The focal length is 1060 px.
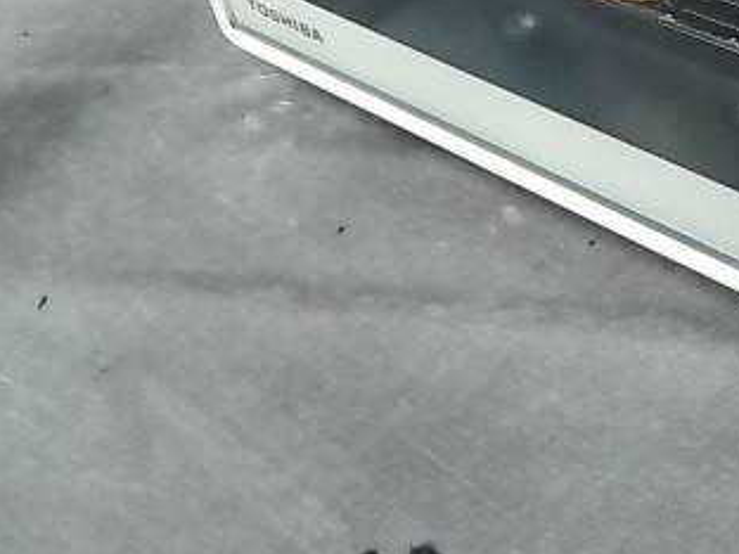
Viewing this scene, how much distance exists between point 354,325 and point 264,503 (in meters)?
0.077

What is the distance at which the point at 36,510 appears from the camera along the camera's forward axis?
38.2cm

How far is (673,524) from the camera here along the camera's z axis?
1.101ft

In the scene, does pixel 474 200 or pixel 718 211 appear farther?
pixel 474 200

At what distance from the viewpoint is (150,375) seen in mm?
408

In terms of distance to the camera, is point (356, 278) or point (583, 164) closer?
point (583, 164)

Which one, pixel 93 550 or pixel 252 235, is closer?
pixel 93 550

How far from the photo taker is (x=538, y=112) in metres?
0.377

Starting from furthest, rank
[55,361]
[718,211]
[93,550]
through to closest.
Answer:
[55,361] → [93,550] → [718,211]

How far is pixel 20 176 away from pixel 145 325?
0.113m

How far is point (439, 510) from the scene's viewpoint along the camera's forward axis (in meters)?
0.353

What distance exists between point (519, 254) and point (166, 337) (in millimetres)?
141

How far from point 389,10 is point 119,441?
0.194m

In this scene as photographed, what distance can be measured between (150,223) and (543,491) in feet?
0.676

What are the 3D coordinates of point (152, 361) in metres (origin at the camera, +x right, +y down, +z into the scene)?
(-0.084, 0.033, 0.413)

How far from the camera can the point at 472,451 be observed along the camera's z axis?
365mm

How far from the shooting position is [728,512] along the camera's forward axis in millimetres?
335

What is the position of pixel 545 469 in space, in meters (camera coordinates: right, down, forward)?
(0.059, 0.065, 0.355)

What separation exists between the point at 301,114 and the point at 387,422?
16.5cm

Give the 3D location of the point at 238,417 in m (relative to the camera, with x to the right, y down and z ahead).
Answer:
(-0.048, 0.052, 0.390)

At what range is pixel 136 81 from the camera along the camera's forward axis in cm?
51.2

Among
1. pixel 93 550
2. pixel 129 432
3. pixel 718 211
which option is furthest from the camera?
pixel 129 432

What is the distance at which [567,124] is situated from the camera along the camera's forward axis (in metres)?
0.371
